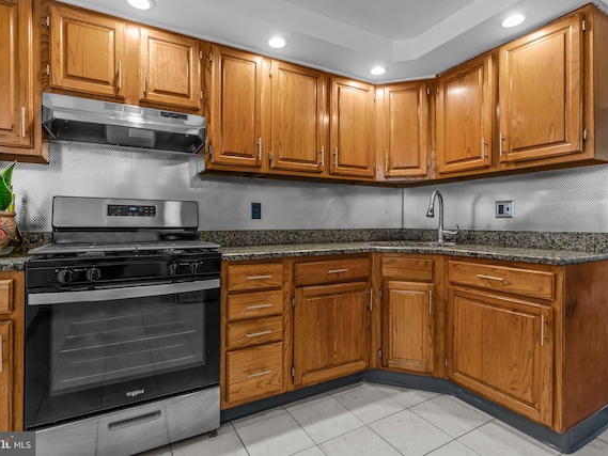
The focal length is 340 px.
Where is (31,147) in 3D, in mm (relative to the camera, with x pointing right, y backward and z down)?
(-1400, -1729, -412)

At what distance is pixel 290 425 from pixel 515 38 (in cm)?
263

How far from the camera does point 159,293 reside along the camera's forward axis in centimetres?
162

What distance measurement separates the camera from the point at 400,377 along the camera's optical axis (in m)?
2.28

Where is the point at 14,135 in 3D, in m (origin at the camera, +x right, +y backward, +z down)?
(-1.45, -1.69, -0.47)

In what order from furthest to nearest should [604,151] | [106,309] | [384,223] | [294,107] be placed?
[384,223] > [294,107] > [604,151] > [106,309]

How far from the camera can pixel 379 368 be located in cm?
228

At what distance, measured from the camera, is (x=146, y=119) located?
6.01 feet

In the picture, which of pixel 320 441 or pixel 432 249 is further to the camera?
pixel 432 249

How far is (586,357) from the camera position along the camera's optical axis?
1710mm

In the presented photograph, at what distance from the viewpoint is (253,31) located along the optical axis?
2029 millimetres

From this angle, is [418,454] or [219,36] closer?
[418,454]

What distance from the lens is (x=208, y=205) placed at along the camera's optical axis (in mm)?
2376

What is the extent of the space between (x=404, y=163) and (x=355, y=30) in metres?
1.01

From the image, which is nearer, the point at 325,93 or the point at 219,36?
the point at 219,36

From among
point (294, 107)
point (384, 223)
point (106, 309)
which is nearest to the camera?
point (106, 309)

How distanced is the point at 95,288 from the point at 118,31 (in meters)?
1.41

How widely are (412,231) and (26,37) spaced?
9.60 feet

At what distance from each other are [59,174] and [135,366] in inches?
48.9

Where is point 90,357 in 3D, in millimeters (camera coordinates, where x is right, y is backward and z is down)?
(-956, -1505, 578)

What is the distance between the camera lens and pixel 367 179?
2.65 m

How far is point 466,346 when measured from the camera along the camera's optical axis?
2010 millimetres

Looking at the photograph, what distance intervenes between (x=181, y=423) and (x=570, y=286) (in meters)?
2.01
